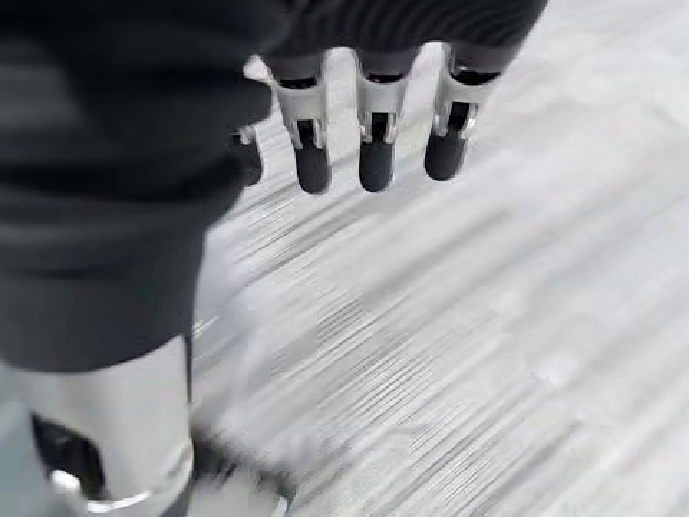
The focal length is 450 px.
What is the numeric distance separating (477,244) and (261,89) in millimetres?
595

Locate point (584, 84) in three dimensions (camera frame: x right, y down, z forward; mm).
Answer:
(370, -268, 722)

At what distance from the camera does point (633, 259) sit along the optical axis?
62.3 cm

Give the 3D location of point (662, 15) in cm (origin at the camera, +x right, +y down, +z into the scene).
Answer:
(52.9, -40.4, 78.3)

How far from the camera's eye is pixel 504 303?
1.952 ft

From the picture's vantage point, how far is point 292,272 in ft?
1.97

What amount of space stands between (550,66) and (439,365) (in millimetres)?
505

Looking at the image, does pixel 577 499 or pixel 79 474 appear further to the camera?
pixel 577 499

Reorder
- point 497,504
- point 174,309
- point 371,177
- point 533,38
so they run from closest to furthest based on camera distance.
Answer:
point 174,309, point 371,177, point 497,504, point 533,38

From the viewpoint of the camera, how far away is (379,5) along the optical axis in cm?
7.0

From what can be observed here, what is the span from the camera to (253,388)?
0.54 meters

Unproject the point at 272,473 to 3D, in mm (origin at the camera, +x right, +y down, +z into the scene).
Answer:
(-85, 249, 511)

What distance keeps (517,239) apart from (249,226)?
0.37 meters

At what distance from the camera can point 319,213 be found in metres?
0.63

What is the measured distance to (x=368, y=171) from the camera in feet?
0.64

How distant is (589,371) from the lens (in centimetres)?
56.7

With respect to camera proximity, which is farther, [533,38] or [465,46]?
[533,38]

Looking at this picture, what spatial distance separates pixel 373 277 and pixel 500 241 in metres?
0.18

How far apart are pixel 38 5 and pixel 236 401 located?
544 millimetres

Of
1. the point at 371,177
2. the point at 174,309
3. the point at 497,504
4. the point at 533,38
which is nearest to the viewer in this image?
the point at 174,309

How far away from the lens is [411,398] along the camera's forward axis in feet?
1.80
